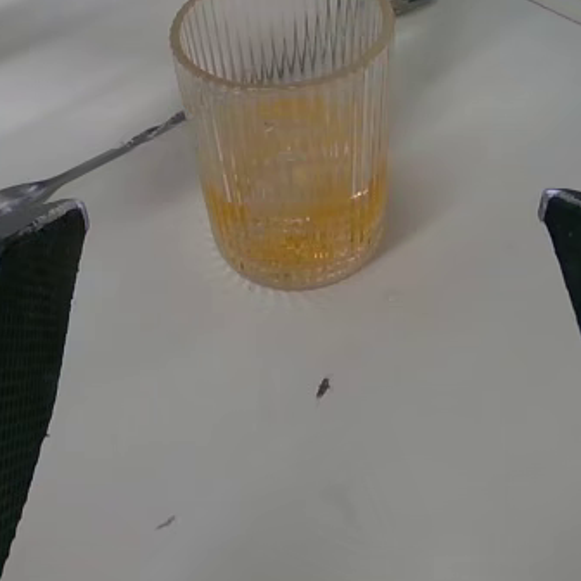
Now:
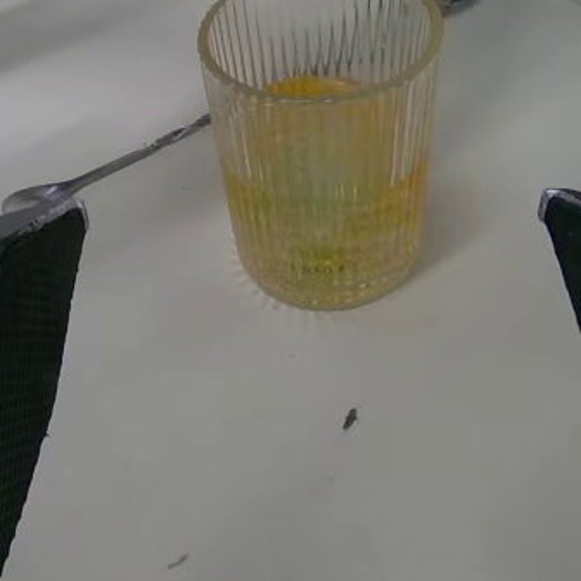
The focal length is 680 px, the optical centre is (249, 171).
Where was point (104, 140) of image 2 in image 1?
[82, 140]
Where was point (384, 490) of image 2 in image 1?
[357, 450]
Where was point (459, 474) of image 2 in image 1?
[424, 432]
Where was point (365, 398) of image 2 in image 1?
[339, 370]
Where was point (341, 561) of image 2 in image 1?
[318, 515]
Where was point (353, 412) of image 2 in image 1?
[326, 381]
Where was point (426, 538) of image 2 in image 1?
[396, 491]
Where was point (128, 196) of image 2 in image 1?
[107, 191]
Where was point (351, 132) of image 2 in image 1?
[315, 117]
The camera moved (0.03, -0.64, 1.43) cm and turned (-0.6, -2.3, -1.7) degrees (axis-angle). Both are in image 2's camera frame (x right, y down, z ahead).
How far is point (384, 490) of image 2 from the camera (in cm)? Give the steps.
Match in image 1: (357, 450)
Lens distortion: small
Without the rotation = (357, 450) rotated by (0.6, 2.3, 1.7) degrees = (376, 447)
Parallax in y = 447 - 490 = -43 px
Pixels from centre = 447 - 171 = 276 px
Depth = (focal length * move down - pixels from centre * move ahead) / parallax = (680 * (-0.64) - 276 * 1.43) / (-43) = (-435.2 - 394.68) / (-43) = -829.88 / (-43) = 19.3 cm
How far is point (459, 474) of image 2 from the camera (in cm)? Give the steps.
Match in image 1: (424, 432)
Lens distortion: small
Without the rotation = (424, 432) rotated by (0.6, 2.3, 1.7) degrees = (445, 432)
Parallax in y = 432 - 474 = -42 px
Pixels from centre = 432 - 171 = 261 px
Depth = (focal length * move down - pixels from centre * move ahead) / parallax = (680 * (-0.64) - 261 * 1.43) / (-42) = (-435.2 - 373.23) / (-42) = -808.43 / (-42) = 19.2 cm
